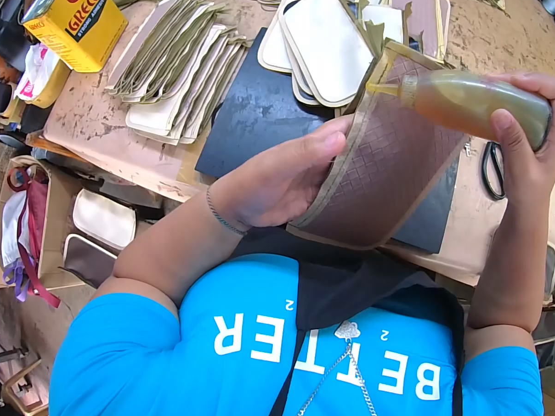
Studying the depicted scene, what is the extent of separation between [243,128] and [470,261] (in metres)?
0.45

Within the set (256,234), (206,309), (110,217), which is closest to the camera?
(206,309)

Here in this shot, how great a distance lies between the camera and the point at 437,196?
394mm

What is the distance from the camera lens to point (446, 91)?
6.58 inches

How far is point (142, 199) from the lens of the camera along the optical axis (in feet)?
3.91

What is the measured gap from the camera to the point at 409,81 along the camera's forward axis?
0.18 m

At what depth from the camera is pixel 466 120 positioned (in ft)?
0.57

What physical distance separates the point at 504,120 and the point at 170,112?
44.3 centimetres

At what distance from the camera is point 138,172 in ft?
1.54

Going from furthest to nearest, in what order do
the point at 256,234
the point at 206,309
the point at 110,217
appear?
the point at 110,217
the point at 256,234
the point at 206,309

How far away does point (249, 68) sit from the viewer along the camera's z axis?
1.439 ft

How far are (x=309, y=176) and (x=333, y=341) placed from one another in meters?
0.15

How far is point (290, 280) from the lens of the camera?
266 millimetres

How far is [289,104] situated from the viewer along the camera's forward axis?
0.43 meters

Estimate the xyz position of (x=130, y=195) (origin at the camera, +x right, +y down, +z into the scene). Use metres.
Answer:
(-0.692, -0.050, 1.200)

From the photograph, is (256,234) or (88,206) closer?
(256,234)

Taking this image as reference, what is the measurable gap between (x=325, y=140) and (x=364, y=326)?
0.558 feet

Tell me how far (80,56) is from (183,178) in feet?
1.25

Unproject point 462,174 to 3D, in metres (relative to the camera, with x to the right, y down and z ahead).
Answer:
(0.324, -0.055, 0.417)

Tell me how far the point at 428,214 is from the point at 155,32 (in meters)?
0.56

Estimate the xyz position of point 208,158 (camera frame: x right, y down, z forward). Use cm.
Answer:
(-10.8, -7.7, 42.9)

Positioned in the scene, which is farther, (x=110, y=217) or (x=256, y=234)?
(x=110, y=217)
